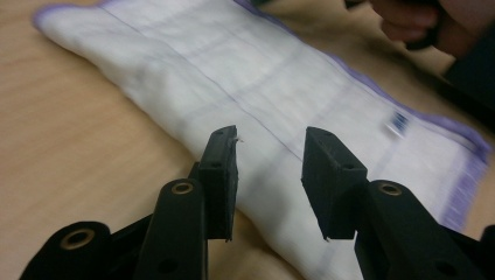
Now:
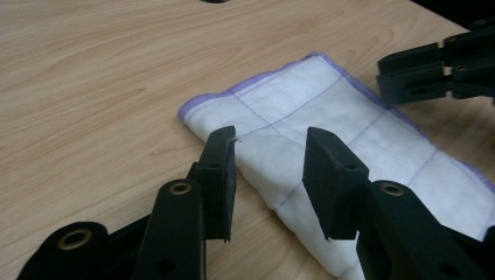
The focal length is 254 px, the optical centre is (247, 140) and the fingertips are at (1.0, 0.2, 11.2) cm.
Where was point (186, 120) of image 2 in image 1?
[44, 29]
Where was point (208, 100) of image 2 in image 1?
[68, 10]
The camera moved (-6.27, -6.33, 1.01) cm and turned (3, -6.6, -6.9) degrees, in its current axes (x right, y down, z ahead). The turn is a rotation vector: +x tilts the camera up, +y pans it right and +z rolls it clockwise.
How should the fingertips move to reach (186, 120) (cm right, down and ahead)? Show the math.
Match in image 1: (44, 29)
Lens distortion: small
With the camera's turn undone = (44, 29) rotated by (-3, 6.6, 6.9) degrees = (104, 33)
Shift in y = 33 - 120 = -87 px
Pixels from centre = 33 - 140 = -107 px
Depth = (focal length * move down - pixels from centre * move ahead) / shift = (254 * (-6.33) - (-107) * 1.01) / (-87) = (-1607.82 - (-108.07)) / (-87) = -1499.75 / (-87) = 17.2 cm
Right of the camera = (x - centre x) * depth / focal length = (186 - 247) * 17.2 / 254 = -4.1 cm
Down from the camera = (y - centre y) * depth / focal length = (120 - 140) * 17.2 / 254 = -1.4 cm
Offset = (right, down, depth) - fingertips = (-4.1, -1.4, 17.2) - (1.0, 0.2, 11.2) = (-5.1, -1.6, 6.0) cm
If I closed now, would that point be between the fingertips? no
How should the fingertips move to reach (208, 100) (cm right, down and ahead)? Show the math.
Match in image 1: (68, 10)
Lens distortion: small
With the camera's turn undone = (68, 10) rotated by (-3, 6.6, 6.9) degrees = (127, 17)
Shift in y = 17 - 100 = -83 px
Pixels from centre = 17 - 140 = -123 px
Depth = (focal length * move down - pixels from centre * move ahead) / shift = (254 * (-6.33) - (-123) * 1.01) / (-83) = (-1607.82 - (-124.23)) / (-83) = -1483.59 / (-83) = 17.9 cm
Right of the camera = (x - centre x) * depth / focal length = (208 - 247) * 17.9 / 254 = -2.7 cm
Down from the camera = (y - centre y) * depth / focal length = (100 - 140) * 17.9 / 254 = -2.8 cm
Offset = (right, down, depth) - fingertips = (-2.7, -2.8, 17.9) - (1.0, 0.2, 11.2) = (-3.7, -3.0, 6.7) cm
If I closed now, would that point be between the fingertips? no
